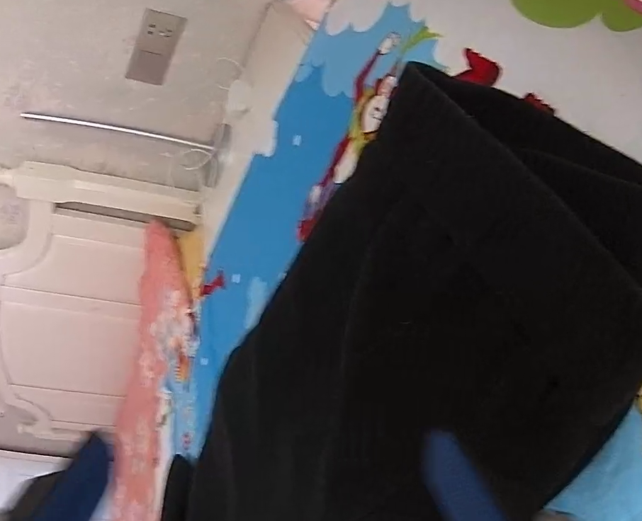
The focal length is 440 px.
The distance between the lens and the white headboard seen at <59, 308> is 48.2 inches.
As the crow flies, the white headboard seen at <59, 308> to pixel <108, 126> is 27.5 inches.
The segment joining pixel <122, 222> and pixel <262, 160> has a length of 26.7 inches.
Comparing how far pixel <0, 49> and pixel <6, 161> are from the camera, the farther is pixel <6, 161>.
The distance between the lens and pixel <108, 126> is 33.5 inches.
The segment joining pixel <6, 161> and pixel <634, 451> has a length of 48.9 inches.
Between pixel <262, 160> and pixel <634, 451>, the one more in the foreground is pixel <634, 451>.
